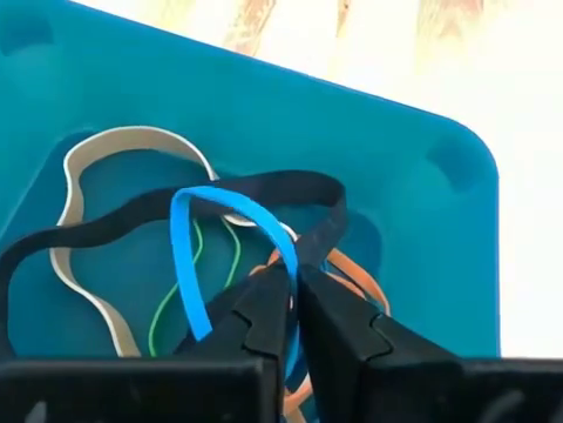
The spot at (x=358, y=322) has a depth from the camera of 71 mm.
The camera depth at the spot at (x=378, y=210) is 187 mm.
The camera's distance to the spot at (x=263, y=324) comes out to 69 mm.
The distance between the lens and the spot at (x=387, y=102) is 136 mm.
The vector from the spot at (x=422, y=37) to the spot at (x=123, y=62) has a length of 199 mm.
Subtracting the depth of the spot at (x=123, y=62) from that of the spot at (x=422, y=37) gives 115 mm.
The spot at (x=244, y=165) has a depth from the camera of 181 mm.
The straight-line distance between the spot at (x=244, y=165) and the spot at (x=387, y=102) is 73 mm.
